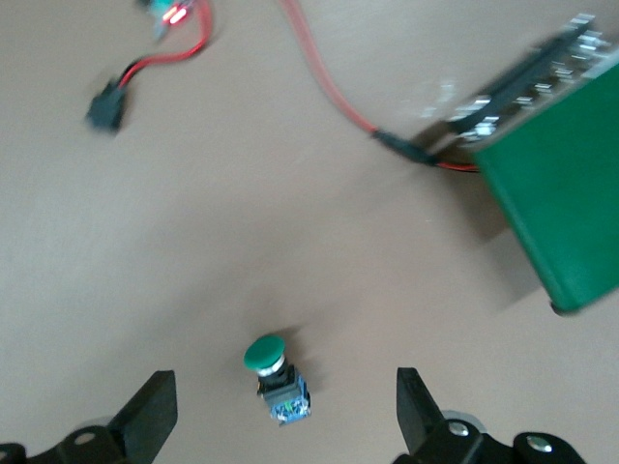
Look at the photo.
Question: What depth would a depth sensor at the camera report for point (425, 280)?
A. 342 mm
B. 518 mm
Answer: A. 342 mm

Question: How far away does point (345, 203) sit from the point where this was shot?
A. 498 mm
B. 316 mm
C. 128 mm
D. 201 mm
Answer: B. 316 mm

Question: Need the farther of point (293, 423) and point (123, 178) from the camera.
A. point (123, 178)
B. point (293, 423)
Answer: B. point (293, 423)

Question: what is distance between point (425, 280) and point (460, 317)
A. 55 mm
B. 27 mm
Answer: A. 55 mm

